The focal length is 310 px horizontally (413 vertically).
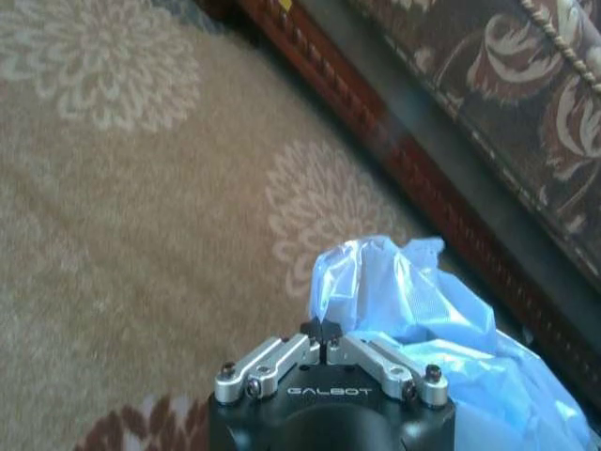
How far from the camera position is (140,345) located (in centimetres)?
36.6

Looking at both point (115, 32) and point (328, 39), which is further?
point (328, 39)

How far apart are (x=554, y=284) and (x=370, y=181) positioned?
50.5 cm

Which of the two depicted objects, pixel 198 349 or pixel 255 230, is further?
pixel 255 230

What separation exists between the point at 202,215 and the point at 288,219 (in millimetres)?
172

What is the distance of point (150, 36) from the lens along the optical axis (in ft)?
1.938

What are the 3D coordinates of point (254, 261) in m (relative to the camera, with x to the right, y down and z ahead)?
(-0.085, 0.040, 0.514)

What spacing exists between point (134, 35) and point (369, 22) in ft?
1.443

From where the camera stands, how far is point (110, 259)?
15.17 inches

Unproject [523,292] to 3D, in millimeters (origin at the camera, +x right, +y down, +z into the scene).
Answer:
(575, 125, 806)

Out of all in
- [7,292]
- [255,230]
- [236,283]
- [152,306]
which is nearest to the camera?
[7,292]

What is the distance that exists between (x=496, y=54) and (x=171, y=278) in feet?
1.945

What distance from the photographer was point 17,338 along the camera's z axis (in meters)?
0.304

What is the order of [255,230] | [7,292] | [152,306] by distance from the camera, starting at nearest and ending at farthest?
[7,292], [152,306], [255,230]

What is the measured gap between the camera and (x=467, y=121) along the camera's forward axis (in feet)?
1.922

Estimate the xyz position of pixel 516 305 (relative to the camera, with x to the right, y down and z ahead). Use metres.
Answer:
(0.569, 0.154, 0.822)

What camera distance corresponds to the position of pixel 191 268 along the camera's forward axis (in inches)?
17.46

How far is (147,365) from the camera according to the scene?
36.1cm

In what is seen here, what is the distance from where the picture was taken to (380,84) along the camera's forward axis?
680 millimetres

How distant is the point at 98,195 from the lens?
0.409 m

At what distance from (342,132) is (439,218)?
30.9cm

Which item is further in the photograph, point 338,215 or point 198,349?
point 338,215

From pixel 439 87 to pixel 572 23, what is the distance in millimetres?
211
